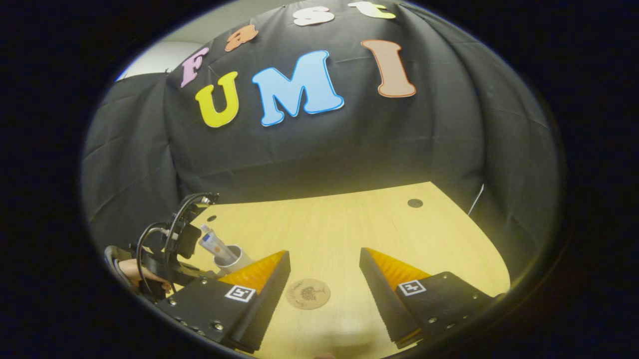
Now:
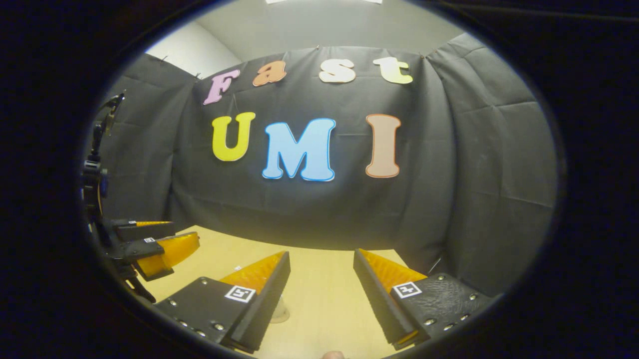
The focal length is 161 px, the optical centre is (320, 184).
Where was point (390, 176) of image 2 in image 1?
[407, 96]
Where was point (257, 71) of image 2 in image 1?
[226, 41]
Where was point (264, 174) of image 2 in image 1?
[264, 123]
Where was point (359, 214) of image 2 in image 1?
[384, 143]
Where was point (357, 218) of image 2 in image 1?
[383, 148]
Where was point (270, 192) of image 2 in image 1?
[275, 140]
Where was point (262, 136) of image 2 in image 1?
[250, 87]
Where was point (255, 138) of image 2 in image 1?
[244, 93]
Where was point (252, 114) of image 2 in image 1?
[234, 73]
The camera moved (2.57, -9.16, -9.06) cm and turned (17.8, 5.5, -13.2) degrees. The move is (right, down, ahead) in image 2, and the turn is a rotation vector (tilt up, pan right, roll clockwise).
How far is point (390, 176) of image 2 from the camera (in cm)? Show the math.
In image 1: (407, 96)
Lens distortion: too large to triangulate
Depth by eye ≈ 60.4 cm
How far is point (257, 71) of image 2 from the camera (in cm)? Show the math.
In image 1: (226, 41)
Lens distortion: too large to triangulate
Depth by eye ≈ 70.6 cm
